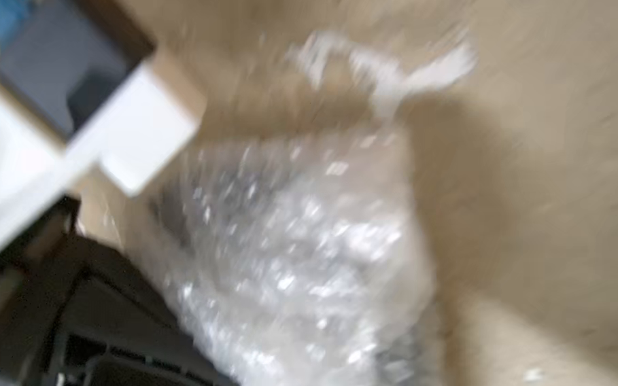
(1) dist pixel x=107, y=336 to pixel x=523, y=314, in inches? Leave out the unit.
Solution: 5.1
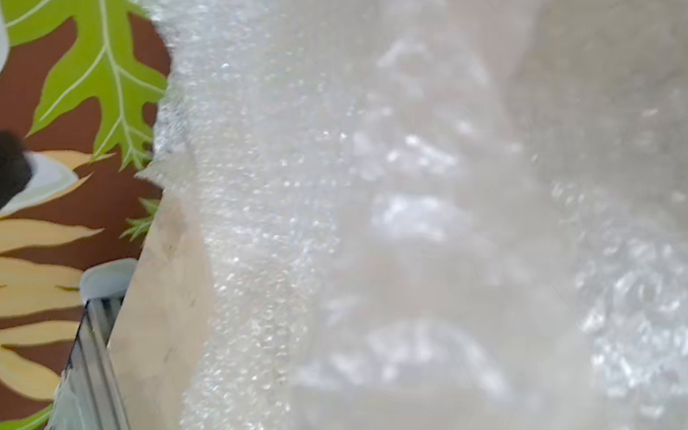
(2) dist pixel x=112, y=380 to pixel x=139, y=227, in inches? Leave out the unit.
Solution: 5.1
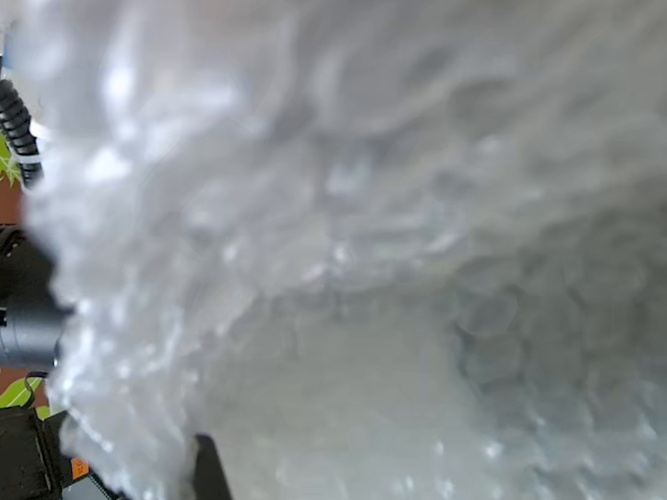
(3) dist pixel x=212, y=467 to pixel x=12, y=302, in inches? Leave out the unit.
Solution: 4.9
